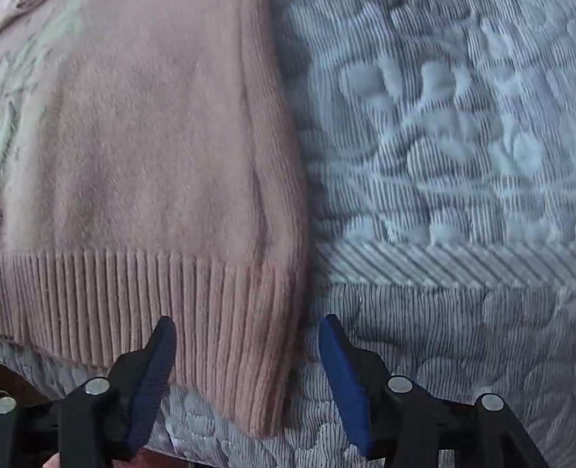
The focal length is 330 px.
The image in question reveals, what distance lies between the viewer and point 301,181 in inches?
5.27

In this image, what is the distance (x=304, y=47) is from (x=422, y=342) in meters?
0.137

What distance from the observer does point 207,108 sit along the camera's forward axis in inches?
5.58

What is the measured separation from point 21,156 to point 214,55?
185 mm

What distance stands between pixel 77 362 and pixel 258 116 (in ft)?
0.661

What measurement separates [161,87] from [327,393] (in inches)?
6.86

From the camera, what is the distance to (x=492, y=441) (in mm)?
54

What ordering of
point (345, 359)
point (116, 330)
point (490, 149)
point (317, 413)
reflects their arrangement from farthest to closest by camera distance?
point (116, 330), point (317, 413), point (490, 149), point (345, 359)

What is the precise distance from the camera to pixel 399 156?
0.126 meters

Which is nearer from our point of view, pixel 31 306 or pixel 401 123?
pixel 401 123

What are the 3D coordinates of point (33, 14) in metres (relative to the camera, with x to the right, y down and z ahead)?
(-0.267, -0.246, 0.217)

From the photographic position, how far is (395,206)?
0.419 feet

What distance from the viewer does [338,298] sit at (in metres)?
0.137

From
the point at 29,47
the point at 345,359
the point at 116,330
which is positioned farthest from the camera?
the point at 29,47

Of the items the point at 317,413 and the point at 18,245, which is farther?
the point at 18,245

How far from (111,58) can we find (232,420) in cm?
22.9

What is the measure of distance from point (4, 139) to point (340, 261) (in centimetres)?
29.7

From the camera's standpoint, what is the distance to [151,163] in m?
0.156

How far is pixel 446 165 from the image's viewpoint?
0.120 metres

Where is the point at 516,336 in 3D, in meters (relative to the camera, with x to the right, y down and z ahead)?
(0.096, 0.041, 0.108)

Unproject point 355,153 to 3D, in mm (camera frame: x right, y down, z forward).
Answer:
(28, -33, 132)

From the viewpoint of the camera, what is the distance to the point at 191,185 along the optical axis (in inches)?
5.78

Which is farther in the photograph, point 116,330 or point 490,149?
point 116,330
